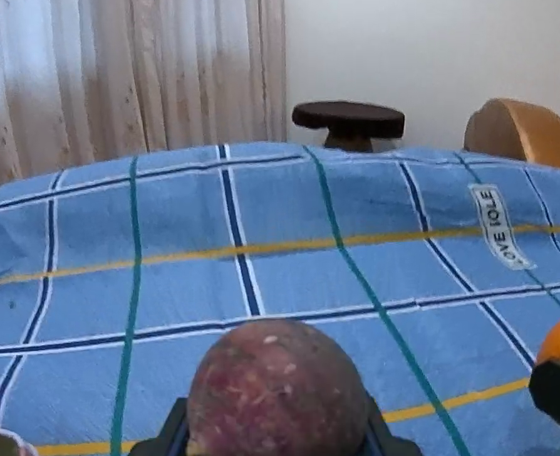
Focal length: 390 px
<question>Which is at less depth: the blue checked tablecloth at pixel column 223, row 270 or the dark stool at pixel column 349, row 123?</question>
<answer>the blue checked tablecloth</answer>
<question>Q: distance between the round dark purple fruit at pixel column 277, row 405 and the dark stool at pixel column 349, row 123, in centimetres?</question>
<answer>around 195.9 centimeters</answer>
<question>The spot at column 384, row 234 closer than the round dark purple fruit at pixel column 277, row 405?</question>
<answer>no</answer>
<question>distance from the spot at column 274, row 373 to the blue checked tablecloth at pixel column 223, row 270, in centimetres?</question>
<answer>around 19.2 centimeters</answer>
